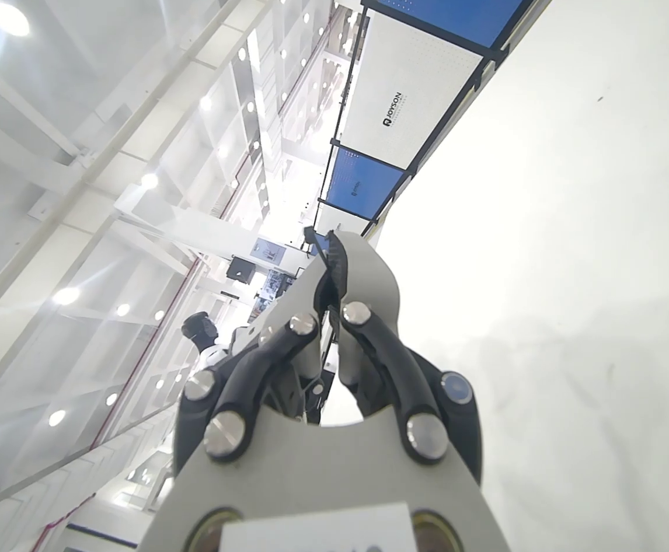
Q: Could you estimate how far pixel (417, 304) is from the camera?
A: 33.6 cm
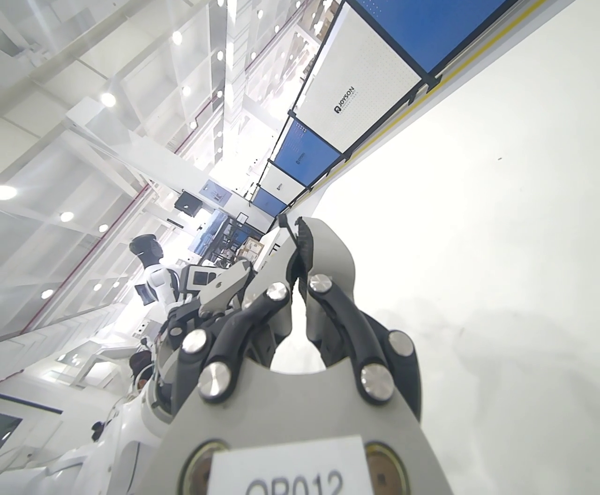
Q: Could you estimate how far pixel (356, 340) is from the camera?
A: 6.9 cm
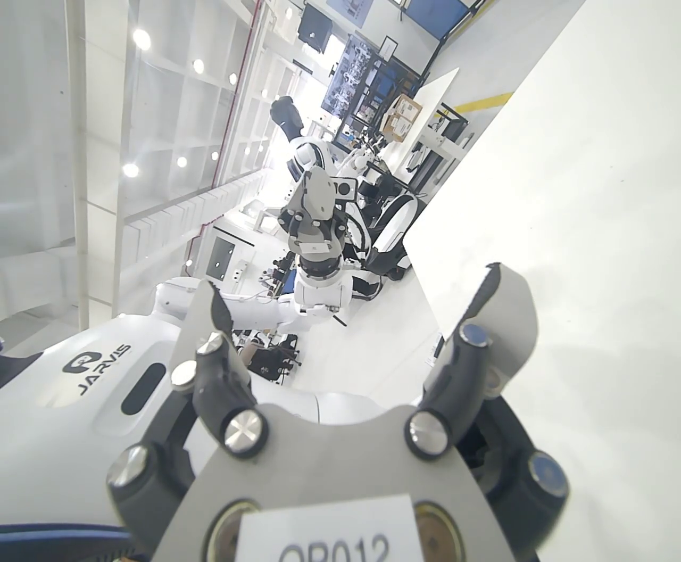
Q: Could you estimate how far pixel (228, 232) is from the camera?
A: 472.2 cm
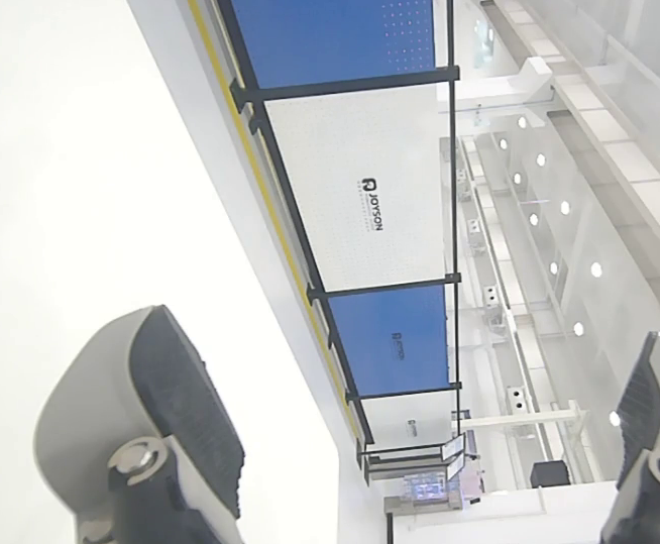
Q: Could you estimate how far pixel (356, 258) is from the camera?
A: 223.0 cm
